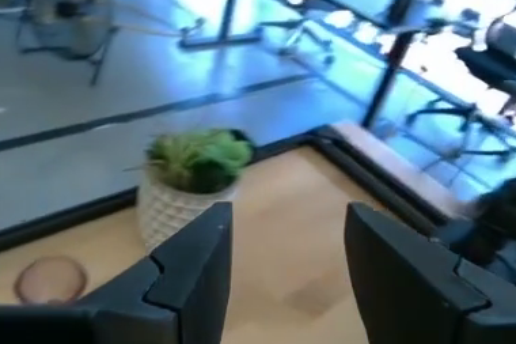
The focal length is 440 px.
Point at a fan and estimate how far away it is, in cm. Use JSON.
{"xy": [67, 16], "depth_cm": 249.1}
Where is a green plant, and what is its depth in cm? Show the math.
Pixel: (196, 159)
Endpoints: (148, 167), (250, 157)
Size in pixels = sqrt((250 - 148)**2 + (167 - 157)**2) = 102 px
Physical size ~ 13.2 cm
Depth = focal length * physical size / size in pixels = 440 * 13.2 / 102 = 56.9 cm
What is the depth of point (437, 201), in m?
0.839
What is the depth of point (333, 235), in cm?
71.7
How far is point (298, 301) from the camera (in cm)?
59.6
